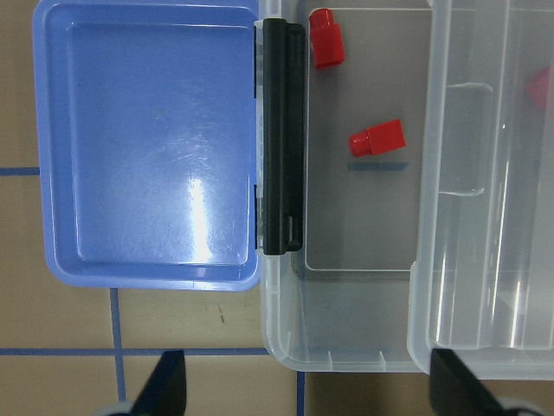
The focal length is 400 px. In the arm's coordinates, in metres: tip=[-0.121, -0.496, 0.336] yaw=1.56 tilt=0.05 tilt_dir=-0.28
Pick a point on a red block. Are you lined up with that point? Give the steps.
Red block: at (383, 138)
Going straight down, the gripper lands at: (297, 249)
Error right in the picture ≈ 0.100 m
Error up in the picture ≈ 0.091 m
Picture right, in the arm's axes = (cos(yaw), sin(yaw)) = (cos(1.56), sin(1.56)) = (0.011, 1.000)
Picture up, in the arm's axes = (-sin(yaw), cos(yaw)) = (-1.000, 0.011)
Move = error right * picture right + error up * picture up = 0.100 * (0.011, 1.000) + 0.091 * (-1.000, 0.011) = (-0.090, 0.101) m
Goal = tip + move = (-0.121, -0.496) + (-0.090, 0.101) = (-0.211, -0.395) m
Length of the move = sqrt((-0.090)^2 + 0.101^2) = 0.135 m
Lined up (within 0.02 m)? 0.135 >= 0.02, so no
